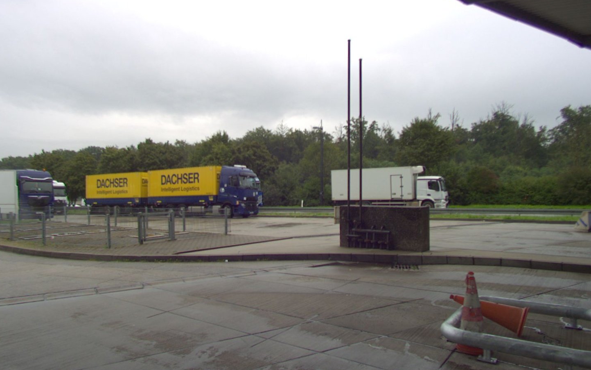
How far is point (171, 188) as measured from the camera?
110 ft

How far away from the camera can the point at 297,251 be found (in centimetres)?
1015

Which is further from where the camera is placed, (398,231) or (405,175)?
(405,175)

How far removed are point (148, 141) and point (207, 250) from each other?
58.0 meters

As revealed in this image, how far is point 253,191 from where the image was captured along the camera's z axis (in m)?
31.5

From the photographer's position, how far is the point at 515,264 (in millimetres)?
8651

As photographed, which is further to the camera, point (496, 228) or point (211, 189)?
point (211, 189)

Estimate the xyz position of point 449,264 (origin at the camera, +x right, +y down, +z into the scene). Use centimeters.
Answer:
(326, 164, 902)

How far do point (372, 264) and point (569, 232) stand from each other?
12.8 meters

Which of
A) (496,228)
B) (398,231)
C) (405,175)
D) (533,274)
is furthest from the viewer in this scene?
(405,175)

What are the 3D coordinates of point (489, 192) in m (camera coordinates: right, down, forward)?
(19.35, 0.74, 42.91)

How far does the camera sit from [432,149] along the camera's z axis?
43461 mm

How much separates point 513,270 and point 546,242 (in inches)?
261

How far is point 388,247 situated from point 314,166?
38.3m

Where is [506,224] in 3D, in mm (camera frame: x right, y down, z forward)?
(10831, 1987, 22172)

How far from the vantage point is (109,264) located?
364 inches

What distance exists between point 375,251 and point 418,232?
106 cm

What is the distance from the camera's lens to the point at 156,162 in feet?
186

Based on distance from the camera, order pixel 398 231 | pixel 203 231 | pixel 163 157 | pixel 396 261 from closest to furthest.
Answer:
pixel 396 261, pixel 398 231, pixel 203 231, pixel 163 157

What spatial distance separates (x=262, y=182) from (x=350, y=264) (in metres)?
44.1

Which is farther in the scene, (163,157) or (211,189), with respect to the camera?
(163,157)

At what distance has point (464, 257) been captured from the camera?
9.01 metres

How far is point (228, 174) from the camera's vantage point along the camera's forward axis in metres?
30.7
